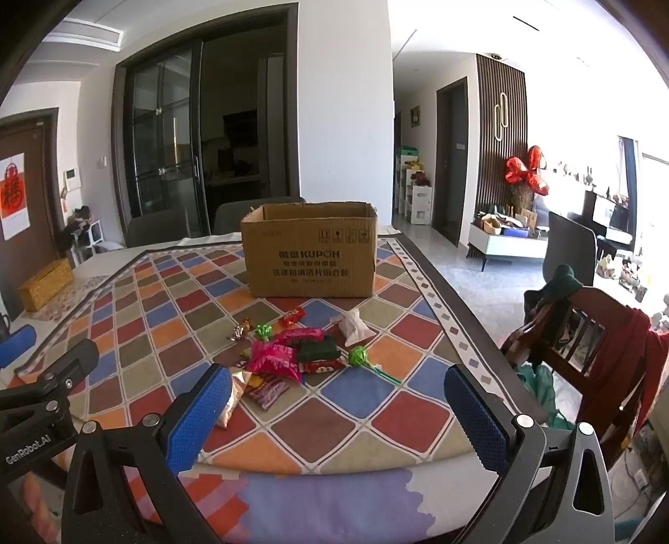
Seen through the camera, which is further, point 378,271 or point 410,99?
point 410,99

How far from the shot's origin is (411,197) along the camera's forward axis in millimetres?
3544

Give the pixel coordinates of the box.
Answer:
(310,255)

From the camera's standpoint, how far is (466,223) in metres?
2.564

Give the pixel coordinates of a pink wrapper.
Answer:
(274,358)

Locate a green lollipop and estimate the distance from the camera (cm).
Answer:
(358, 357), 31.1 cm

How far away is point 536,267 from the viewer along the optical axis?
7.630ft

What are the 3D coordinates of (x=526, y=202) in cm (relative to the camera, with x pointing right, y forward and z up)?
(199.3, 209.1, 91.2)

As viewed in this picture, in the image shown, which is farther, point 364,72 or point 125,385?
point 364,72

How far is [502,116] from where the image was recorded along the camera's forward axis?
5.776 feet

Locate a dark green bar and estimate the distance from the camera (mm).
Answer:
(318,350), 299 mm

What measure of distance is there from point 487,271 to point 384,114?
5.819ft

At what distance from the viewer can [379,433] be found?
0.753 ft

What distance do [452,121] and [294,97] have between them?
2.566 metres

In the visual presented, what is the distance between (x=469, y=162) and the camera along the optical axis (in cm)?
227.5

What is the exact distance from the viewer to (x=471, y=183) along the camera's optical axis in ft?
7.602

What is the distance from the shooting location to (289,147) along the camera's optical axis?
1386mm

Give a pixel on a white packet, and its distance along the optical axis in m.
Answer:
[354, 327], 0.356 m

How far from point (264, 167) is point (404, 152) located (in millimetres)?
2949

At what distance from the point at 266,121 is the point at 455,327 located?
1.789m

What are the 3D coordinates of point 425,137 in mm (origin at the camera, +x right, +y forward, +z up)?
(1333, 3284, 2296)

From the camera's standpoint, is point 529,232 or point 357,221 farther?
point 529,232
